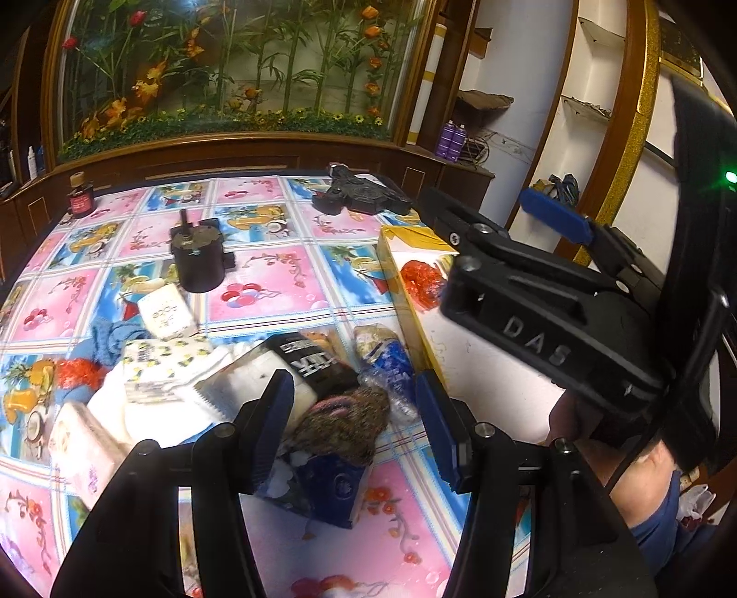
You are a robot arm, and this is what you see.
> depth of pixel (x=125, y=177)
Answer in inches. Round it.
33 inches
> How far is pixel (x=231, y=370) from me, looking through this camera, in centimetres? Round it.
15 centimetres
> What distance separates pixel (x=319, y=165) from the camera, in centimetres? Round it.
122 centimetres
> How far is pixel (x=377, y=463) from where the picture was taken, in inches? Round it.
7 inches
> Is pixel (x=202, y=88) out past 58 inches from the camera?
No
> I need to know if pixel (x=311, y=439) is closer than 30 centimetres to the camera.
Yes
